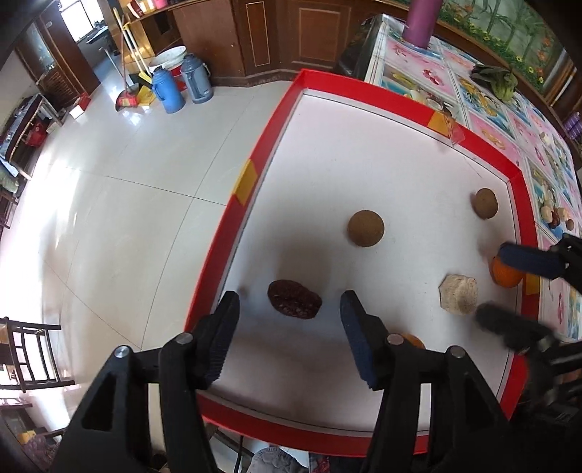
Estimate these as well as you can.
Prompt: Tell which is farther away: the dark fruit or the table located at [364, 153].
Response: table

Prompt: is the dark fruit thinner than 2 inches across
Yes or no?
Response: Yes.

